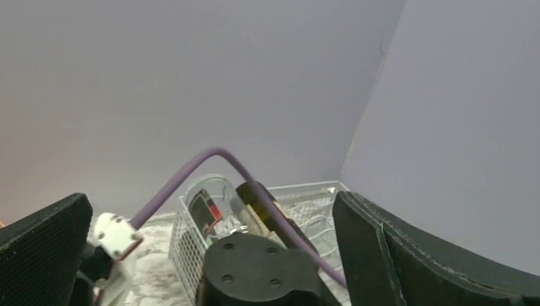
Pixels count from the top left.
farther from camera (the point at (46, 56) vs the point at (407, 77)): The point at (407, 77).
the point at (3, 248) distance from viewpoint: 88 mm.
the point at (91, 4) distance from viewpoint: 633 mm.
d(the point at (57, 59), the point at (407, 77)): 749 mm.
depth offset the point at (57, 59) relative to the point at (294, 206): -441 mm.
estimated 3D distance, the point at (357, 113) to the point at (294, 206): 290 mm.
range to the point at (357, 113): 1119 mm.
